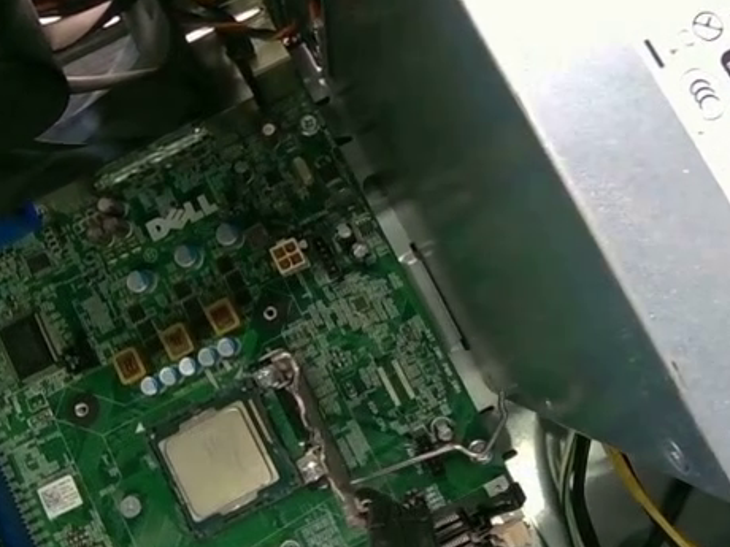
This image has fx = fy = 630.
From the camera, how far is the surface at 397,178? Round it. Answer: ~21 centimetres
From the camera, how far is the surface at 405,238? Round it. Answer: ~24 centimetres
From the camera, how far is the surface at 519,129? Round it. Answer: ~9 centimetres
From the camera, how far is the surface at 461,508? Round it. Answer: ~22 centimetres
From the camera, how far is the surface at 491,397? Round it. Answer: ~23 centimetres
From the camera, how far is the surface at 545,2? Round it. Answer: ~9 centimetres
